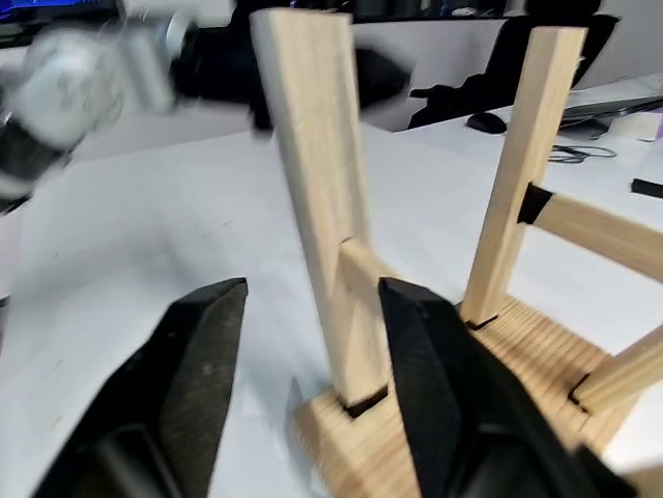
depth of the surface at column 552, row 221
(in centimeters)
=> Maybe 20.3 centimeters.
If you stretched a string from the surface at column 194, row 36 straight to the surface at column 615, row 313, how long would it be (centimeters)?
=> Somewhere around 44.2 centimeters.
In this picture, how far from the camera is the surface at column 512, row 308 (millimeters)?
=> The camera is 291 millimeters from the surface at column 512, row 308.
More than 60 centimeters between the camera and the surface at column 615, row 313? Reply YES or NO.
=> NO
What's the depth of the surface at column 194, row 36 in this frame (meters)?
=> Approximately 0.205 meters.
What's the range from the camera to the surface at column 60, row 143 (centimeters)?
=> Depth: 21.8 centimeters.
